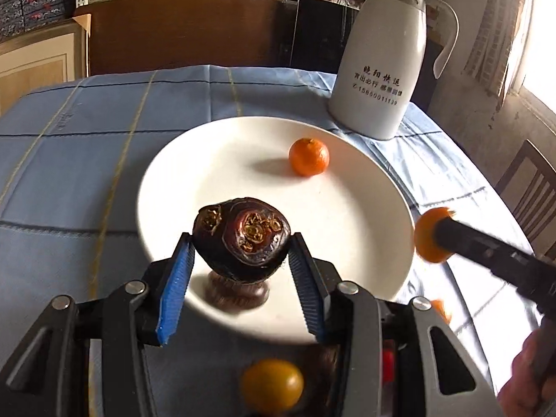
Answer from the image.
**Question:** I need to know which is nearer the camera, the white plate or the tall white thermos jug.
**Answer:** the white plate

**Question:** The dark fruit at column 240, row 237 — how wide is it in reality? A rough figure will do.
**Answer:** approx. 4 cm

**Question:** Of the blue checked cloth and the dark fruit at column 240, row 237, which is a longer way from the camera?
**Answer:** the blue checked cloth

